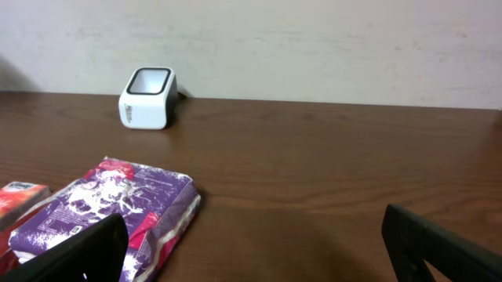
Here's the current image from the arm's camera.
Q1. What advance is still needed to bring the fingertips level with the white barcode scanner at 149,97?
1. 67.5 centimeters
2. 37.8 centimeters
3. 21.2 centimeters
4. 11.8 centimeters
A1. 2.

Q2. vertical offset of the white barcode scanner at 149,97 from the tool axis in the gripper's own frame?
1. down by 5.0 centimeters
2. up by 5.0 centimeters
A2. 1.

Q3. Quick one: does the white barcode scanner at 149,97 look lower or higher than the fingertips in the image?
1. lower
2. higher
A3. 2.

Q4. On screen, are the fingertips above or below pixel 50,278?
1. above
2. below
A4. 1.

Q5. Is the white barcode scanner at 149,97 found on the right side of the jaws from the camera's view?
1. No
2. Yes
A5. 1.

